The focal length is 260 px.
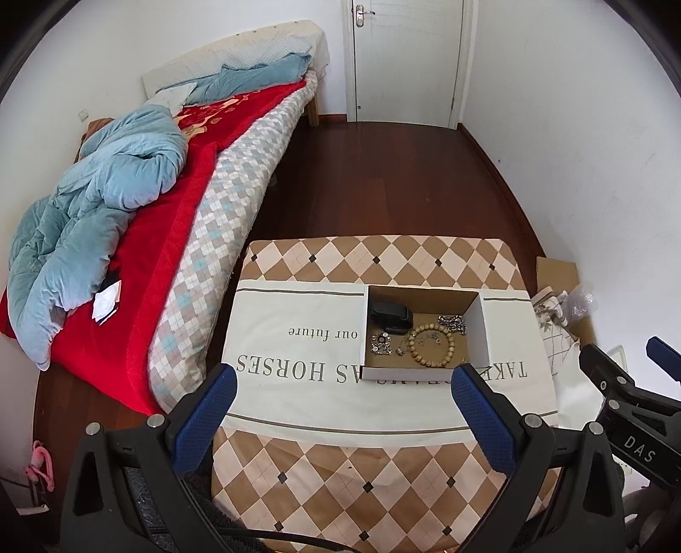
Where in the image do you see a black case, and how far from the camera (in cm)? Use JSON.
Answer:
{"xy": [390, 317], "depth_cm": 37.3}

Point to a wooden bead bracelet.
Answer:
(430, 345)

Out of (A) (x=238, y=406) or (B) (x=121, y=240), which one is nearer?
(A) (x=238, y=406)

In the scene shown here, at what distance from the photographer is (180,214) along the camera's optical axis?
20.21 inches

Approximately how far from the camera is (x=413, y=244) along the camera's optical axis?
0.500 m

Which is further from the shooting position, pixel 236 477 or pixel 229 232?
pixel 229 232

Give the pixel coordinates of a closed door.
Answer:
(404, 60)

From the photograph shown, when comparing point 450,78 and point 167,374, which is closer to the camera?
point 167,374

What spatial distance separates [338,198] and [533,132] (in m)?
1.097

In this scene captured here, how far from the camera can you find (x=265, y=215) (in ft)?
4.054

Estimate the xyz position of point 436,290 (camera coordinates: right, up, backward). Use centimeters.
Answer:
(13.7, -0.3, -36.5)

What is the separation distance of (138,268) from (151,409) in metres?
0.291

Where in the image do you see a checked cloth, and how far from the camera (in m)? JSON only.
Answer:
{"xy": [341, 464], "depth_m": 0.300}

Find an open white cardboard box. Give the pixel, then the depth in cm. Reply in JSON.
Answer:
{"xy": [479, 330], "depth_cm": 34.4}

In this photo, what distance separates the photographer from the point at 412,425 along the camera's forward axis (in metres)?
0.326

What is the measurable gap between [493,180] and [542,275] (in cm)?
98.7

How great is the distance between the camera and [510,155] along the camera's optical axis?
1135mm

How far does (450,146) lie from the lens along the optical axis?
1610 mm

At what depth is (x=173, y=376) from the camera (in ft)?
1.201

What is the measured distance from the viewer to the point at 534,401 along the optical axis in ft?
1.046

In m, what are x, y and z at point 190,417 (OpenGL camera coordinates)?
(-0.051, -0.043, -0.068)

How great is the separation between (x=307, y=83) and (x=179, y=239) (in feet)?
4.422

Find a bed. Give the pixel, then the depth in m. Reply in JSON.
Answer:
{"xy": [128, 264], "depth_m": 0.441}
